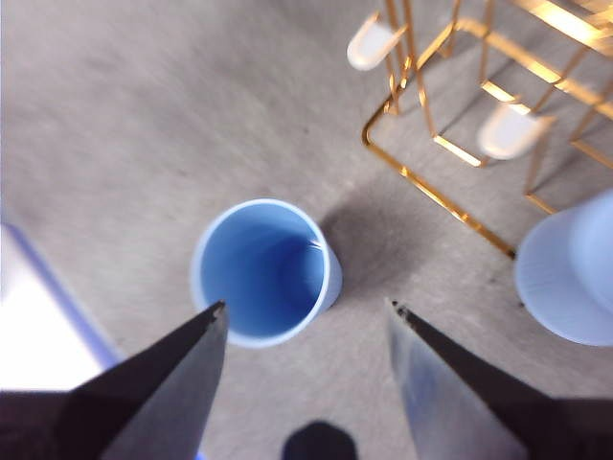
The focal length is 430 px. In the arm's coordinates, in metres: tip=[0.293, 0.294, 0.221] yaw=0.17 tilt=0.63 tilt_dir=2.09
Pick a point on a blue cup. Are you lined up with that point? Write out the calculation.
Blue cup: at (264, 259)
Spot straight below the gripper: (376, 320)
Gap right in the image ~ -0.080 m
Gap up in the image ~ 0.044 m
Image right, in the arm's axes = (cos(yaw), sin(yaw)) = (cos(0.17), sin(0.17)) = (0.986, 0.169)
Image up, in the arm's axes = (-sin(yaw), cos(yaw)) = (-0.169, 0.986)
Move = gap right * image right + gap up * image up = -0.080 * (0.986, 0.169) + 0.044 * (-0.169, 0.986) = (-0.086, 0.030) m
Goal = tip + move = (0.293, 0.294) + (-0.086, 0.030) = (0.207, 0.324) m
Length of the move = sqrt((-0.086)**2 + 0.030**2) = 0.091 m
Lined up (within 0.02 m)? 0.091 >= 0.02, so no
